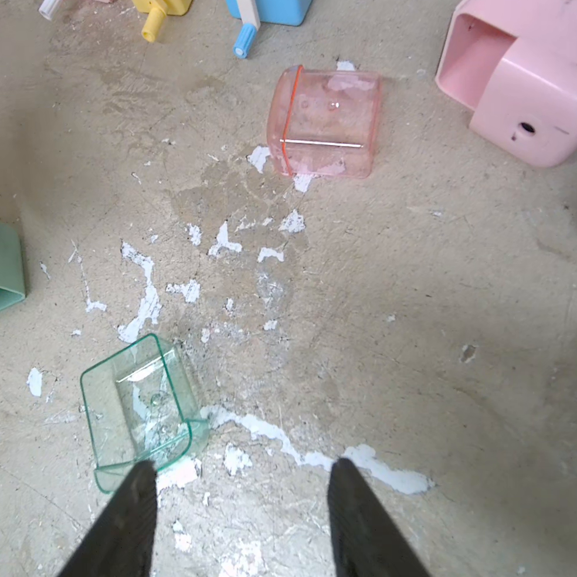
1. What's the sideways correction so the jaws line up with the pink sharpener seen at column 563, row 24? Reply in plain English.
13.8 cm right to line up with the pink sharpener seen at column 563, row 24.
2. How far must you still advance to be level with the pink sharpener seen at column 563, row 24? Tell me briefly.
Still 13.2 cm.
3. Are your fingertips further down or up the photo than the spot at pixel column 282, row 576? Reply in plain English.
The fingertips are further up in the photo.
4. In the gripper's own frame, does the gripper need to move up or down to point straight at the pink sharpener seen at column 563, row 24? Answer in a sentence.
In the gripper's own frame, pointing straight at the pink sharpener seen at column 563, row 24 requires the gripper to move up.
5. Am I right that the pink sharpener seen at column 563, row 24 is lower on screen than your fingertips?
No.
